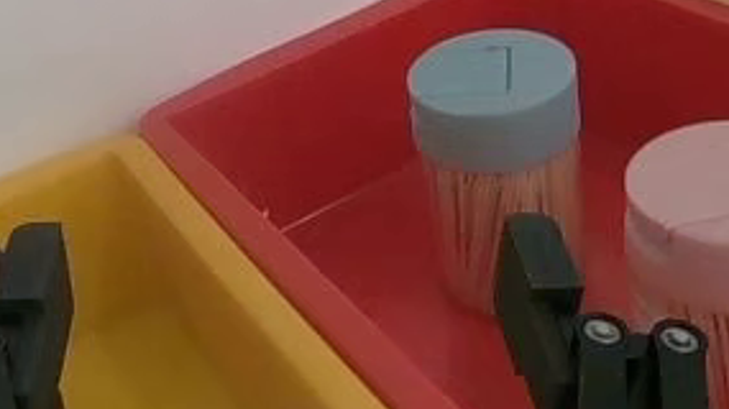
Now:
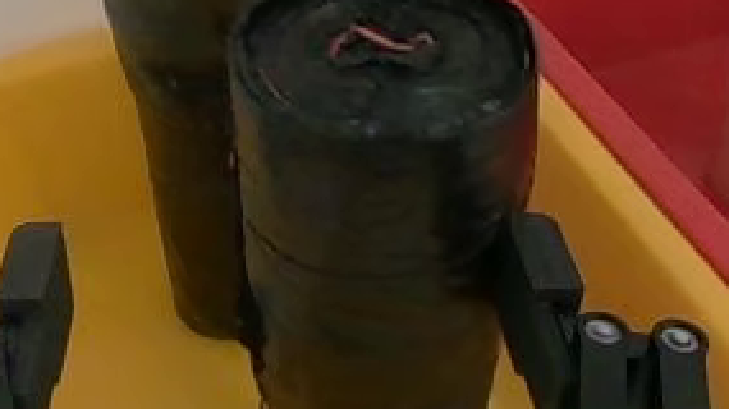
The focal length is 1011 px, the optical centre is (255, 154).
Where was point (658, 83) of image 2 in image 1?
[390, 201]
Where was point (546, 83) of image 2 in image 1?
[219, 230]
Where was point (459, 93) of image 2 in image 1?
out of view
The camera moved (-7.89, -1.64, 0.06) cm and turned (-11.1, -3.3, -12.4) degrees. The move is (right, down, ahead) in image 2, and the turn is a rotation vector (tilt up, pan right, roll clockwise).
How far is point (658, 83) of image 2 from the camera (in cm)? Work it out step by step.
Match in image 1: (390, 201)
Lens distortion: small
Corrected for the turn = (390, 201) rotated by (11.1, 3.3, 12.4) degrees = (459, 40)
Shift in x = 459 - 658 = -199 px
Pixels from centre = 459 - 255 = 204 px
Depth = (focal length * move right - pixels from centre * move ahead) / shift = (1011 * (-7.89) - 204 * 0.06) / (-199) = (-7976.79 - 12.24) / (-199) = -7989.03 / (-199) = 40.1 cm
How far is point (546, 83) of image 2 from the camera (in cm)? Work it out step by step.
Match in image 1: (219, 230)
Lens distortion: small
Corrected for the turn = (219, 230) rotated by (11.1, 3.3, 12.4) degrees = (283, 32)
Shift in x = 283 - 546 = -263 px
Pixels from centre = 283 - 255 = 28 px
Depth = (focal length * move right - pixels from centre * move ahead) / shift = (1011 * (-7.89) - 28 * 0.06) / (-263) = (-7976.79 - 1.68) / (-263) = -7978.47 / (-263) = 30.3 cm
